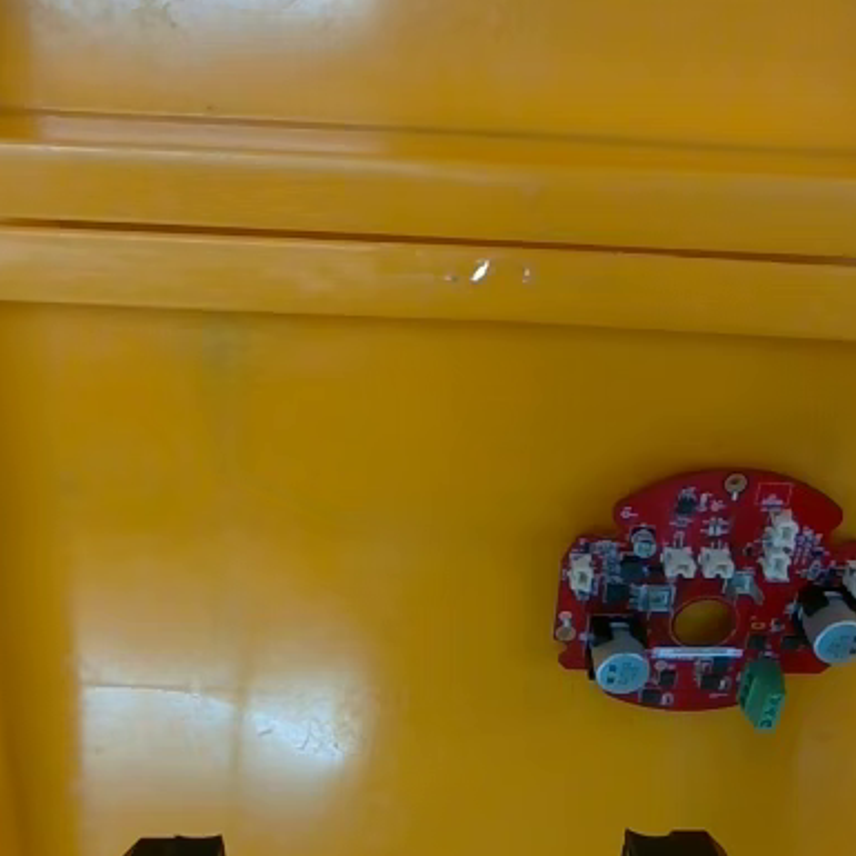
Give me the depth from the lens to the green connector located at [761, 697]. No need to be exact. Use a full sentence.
Seen from the camera, the green connector located at [761, 697] lies at a depth of 0.27 metres.

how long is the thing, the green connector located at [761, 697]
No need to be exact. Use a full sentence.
The real-world length of the green connector located at [761, 697] comes to approximately 0.02 metres.

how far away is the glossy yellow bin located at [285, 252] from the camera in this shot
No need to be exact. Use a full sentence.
Relative to the camera, the glossy yellow bin located at [285, 252] sits at a depth of 0.17 metres.

